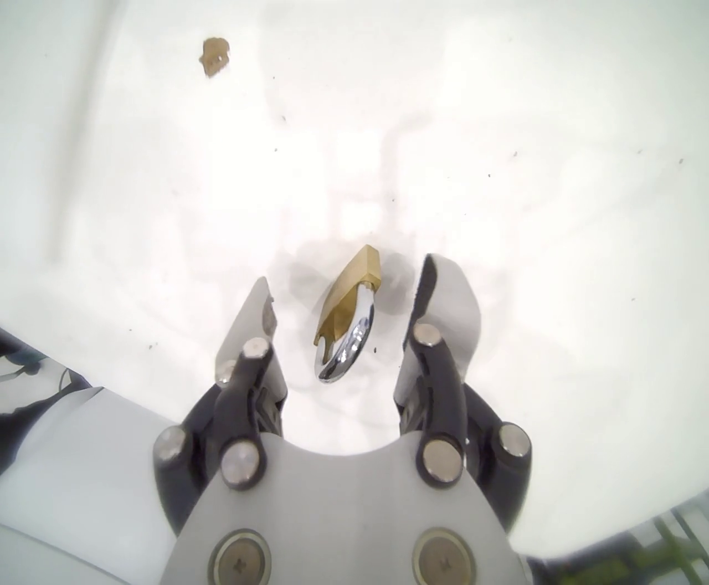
the spot at pixel [437, 315] depth estimate:
8 cm
distance from the white table located at [553, 166] to the spot at pixel [303, 93]:
11 cm
depth of the white table located at [553, 166]:
11 cm
